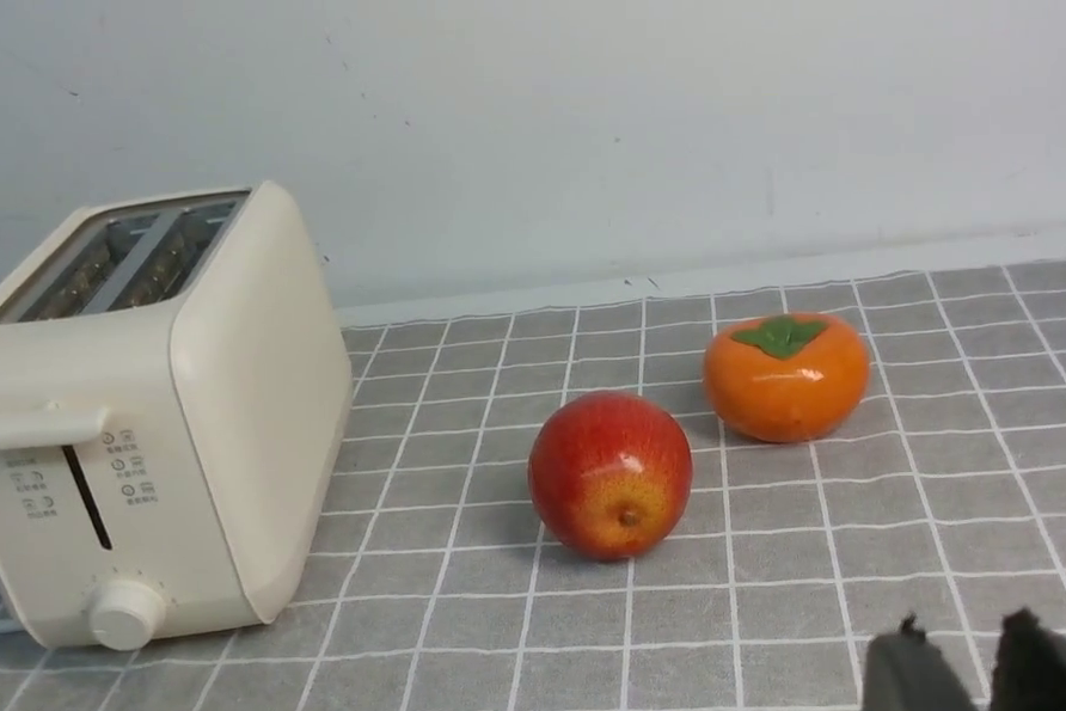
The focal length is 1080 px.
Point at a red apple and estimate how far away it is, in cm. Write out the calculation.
Position in the image: (611, 458)
Edges: (535, 438), (683, 511)
Span in pixels = √((683 - 535)² + (511 - 438)²) = 165 px
True span ≈ 7.9 cm
Depth = focal length · true span / span in pixels = 1080 · 7.9 / 165 = 51.7 cm
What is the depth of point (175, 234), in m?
0.57
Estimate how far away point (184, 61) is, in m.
0.76
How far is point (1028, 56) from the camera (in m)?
0.70
